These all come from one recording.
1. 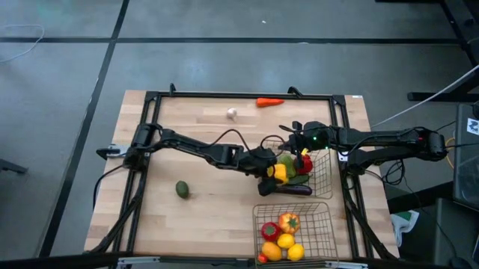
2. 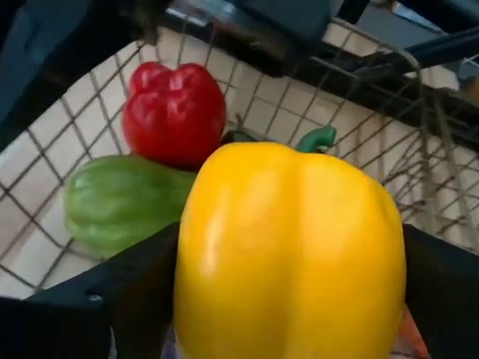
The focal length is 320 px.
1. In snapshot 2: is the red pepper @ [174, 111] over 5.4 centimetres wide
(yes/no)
Yes.
